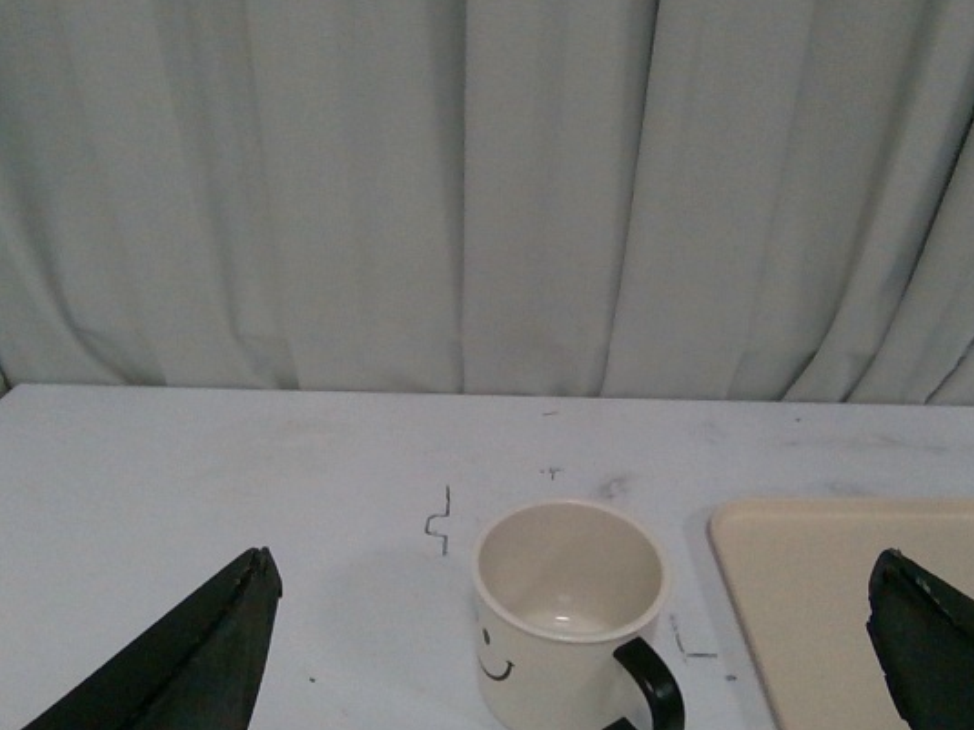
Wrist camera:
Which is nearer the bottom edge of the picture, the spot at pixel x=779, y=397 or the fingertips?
the fingertips
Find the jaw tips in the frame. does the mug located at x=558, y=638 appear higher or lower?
lower
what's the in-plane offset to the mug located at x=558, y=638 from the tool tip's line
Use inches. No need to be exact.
right 1 / down 7
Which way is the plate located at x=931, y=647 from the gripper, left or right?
right
